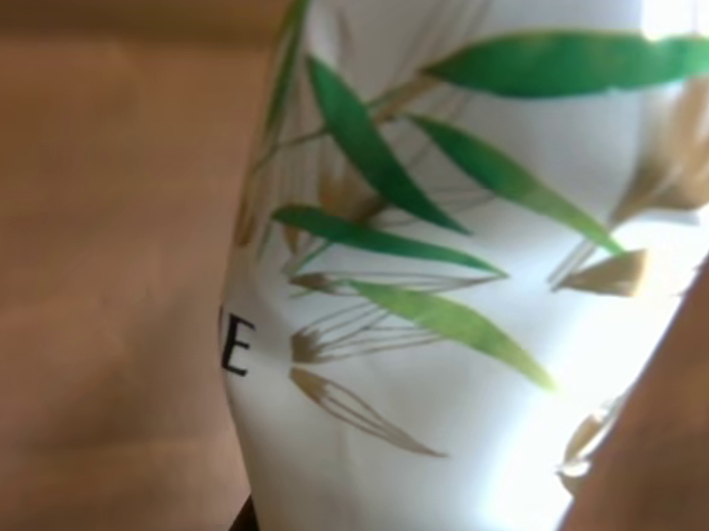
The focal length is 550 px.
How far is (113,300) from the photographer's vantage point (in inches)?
18.50

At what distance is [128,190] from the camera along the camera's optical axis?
0.50m

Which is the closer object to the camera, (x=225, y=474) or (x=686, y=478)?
(x=225, y=474)

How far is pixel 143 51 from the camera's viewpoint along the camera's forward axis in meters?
0.55

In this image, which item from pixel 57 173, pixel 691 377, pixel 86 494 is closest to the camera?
pixel 86 494

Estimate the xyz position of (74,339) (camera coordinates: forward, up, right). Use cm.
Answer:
(45.2, -6.1, -23.3)

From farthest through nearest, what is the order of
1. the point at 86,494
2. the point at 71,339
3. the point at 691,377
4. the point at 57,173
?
1. the point at 691,377
2. the point at 57,173
3. the point at 71,339
4. the point at 86,494

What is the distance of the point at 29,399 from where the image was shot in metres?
0.43

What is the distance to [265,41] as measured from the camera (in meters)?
0.58

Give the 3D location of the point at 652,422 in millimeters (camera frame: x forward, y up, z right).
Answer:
(567, -168, 317)

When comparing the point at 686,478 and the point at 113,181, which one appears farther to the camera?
the point at 686,478

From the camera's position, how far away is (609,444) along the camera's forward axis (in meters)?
0.55

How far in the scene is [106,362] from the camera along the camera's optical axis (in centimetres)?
45.2

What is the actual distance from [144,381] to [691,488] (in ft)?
1.82

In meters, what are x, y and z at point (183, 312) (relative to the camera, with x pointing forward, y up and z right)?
(0.481, -0.042, -0.151)

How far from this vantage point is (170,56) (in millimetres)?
560

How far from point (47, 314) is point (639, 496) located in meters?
0.58

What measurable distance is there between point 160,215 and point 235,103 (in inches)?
5.70

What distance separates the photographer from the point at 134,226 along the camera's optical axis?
495mm

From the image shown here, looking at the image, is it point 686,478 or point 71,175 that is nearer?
point 71,175

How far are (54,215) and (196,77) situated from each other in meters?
0.20

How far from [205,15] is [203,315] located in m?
0.30

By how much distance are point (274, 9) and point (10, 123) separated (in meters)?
0.27
